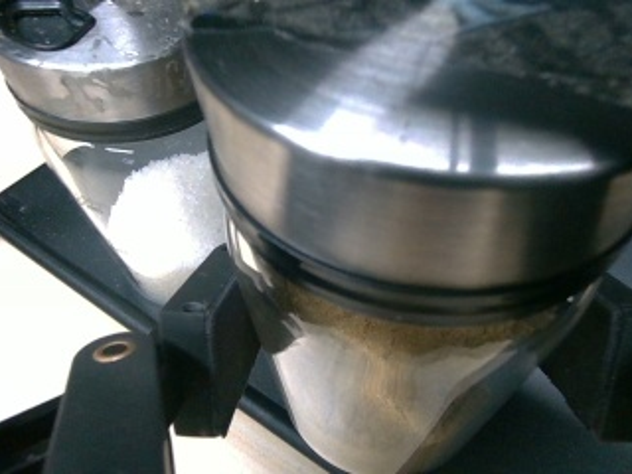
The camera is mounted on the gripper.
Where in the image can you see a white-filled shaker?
column 133, row 208
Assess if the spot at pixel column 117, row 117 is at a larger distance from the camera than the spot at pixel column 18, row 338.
no
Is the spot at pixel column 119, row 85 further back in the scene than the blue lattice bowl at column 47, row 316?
not in this picture
